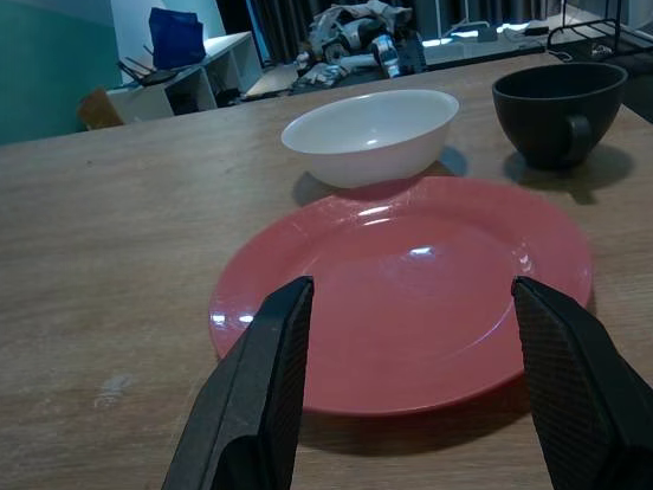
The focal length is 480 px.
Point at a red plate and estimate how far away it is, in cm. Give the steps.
Position in the image: (407, 289)
Opposite edges: (211, 335), (591, 262)
Span in pixels = √((591 − 211)² + (335 − 262)²) = 387 px
Actual span ≈ 20.3 cm
Distance from the camera = focal length × actual span / span in pixels = 480 × 20.3 / 387 = 25.2 cm
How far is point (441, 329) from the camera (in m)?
0.242
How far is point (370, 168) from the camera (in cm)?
36.1
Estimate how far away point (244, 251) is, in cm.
32.2
